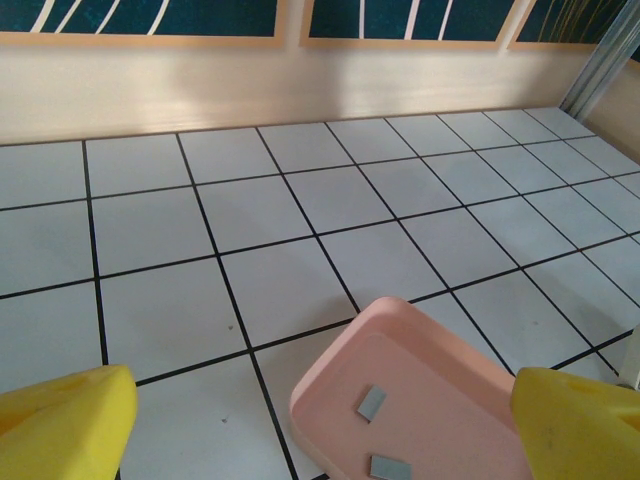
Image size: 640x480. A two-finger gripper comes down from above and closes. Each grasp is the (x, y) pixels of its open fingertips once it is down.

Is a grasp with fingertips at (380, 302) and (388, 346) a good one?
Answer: Yes

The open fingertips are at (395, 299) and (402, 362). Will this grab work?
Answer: Yes

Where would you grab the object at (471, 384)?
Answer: [[304, 340], [376, 359]]

